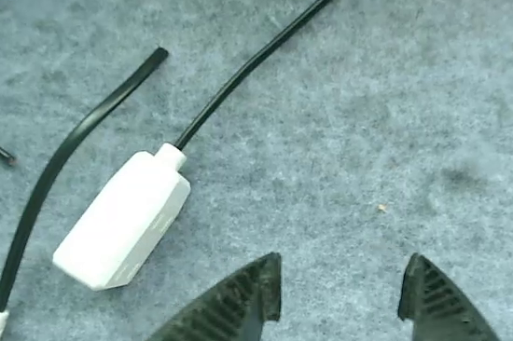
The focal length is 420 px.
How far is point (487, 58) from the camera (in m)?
0.186
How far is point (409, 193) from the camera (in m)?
0.178
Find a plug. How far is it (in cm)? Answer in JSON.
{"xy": [106, 247], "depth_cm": 14.4}
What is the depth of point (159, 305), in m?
0.171
